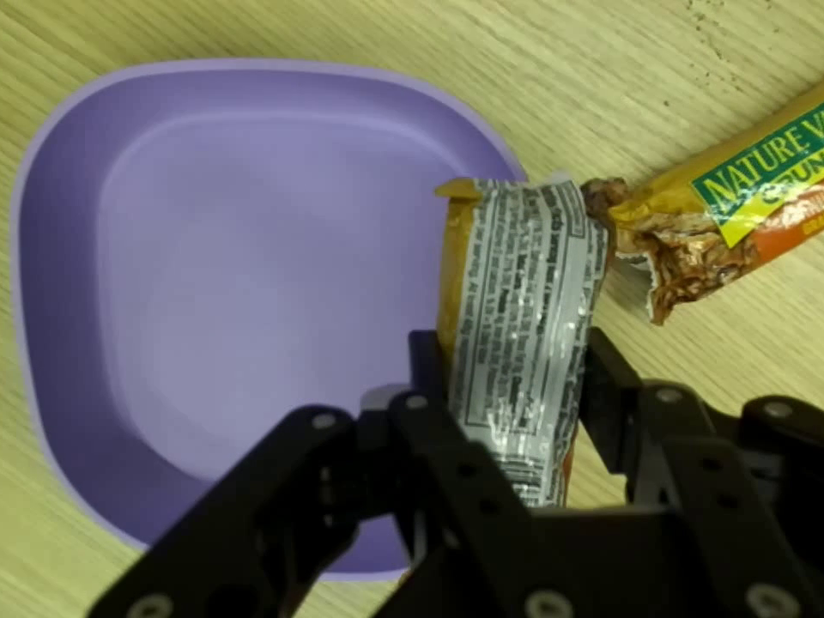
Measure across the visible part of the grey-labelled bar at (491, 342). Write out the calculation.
Physical span ≈ 3.6 cm
Edge pixels: (439, 343), (586, 342)
Apparent span = √((586 − 439)² + (343 − 342)²) = 147 px
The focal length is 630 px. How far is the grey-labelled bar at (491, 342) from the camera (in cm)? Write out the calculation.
Depth = focal length × physical span ÷ apparent span = 630 × 3.6 ÷ 147 = 15.4 cm
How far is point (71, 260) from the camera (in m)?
0.237
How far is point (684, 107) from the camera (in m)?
0.214
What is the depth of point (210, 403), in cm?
25.8
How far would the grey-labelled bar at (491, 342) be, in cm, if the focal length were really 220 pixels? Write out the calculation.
Depth = focal length × physical span ÷ apparent span = 220 × 3.6 ÷ 147 = 5.4 cm
